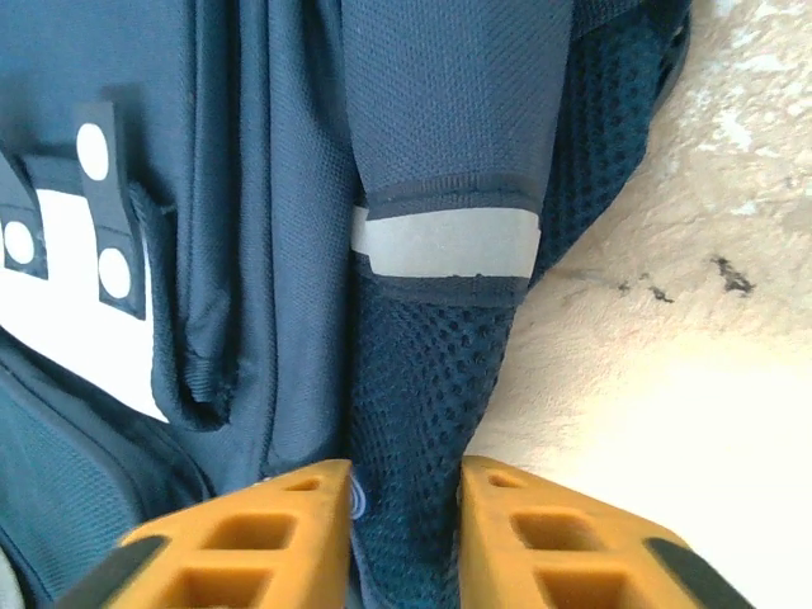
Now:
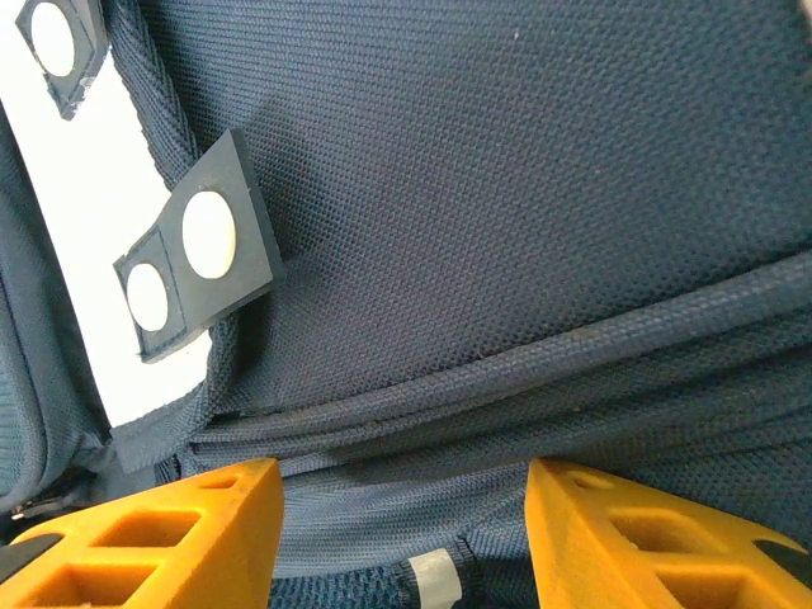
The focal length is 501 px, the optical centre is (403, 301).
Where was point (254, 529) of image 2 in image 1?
on the gripper
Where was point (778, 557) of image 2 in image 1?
on the gripper
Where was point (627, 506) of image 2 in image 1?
on the gripper
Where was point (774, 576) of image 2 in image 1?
on the gripper
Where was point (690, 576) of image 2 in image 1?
on the gripper
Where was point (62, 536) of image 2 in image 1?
on the gripper
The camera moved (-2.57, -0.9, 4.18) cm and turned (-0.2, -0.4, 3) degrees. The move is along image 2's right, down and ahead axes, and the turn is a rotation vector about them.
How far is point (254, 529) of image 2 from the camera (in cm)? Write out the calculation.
Same point in image 1: it moves with the camera, so can't triangulate
Depth by eye ≈ 7.9 cm
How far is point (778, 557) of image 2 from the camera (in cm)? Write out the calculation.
Same point in image 1: it moves with the camera, so can't triangulate
Depth by eye ≈ 6.0 cm
